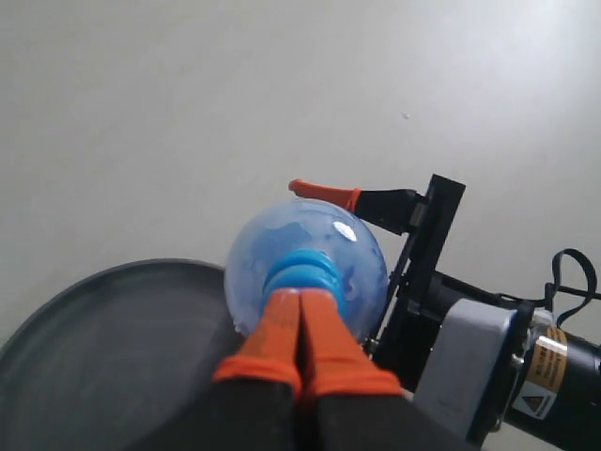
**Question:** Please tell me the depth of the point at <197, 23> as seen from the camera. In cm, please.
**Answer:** Approx. 48.7 cm.

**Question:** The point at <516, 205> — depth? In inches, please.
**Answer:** Approx. 18.9 in.

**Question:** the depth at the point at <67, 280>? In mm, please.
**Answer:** Approx. 378 mm.

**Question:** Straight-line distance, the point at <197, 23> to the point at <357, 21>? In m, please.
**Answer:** Approx. 0.177 m.

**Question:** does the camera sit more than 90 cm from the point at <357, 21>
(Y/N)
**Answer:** N.

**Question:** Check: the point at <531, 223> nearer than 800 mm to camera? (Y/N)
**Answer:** Y.

